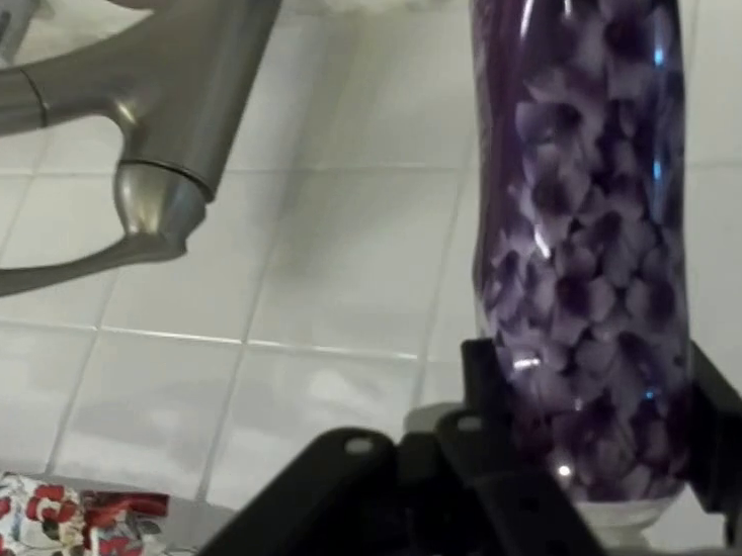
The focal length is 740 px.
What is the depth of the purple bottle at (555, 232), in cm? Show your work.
True size ≈ 4.0 cm
Edge pixels: (479, 234), (682, 230)
Apparent size = √((682 - 479)² + (234 - 230)²) = 203 px
Distance = focal length · true size / apparent size = 740 · 4.0 / 203 = 14.6 cm
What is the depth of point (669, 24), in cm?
13.9
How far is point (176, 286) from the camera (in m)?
0.441
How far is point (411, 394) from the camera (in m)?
0.364
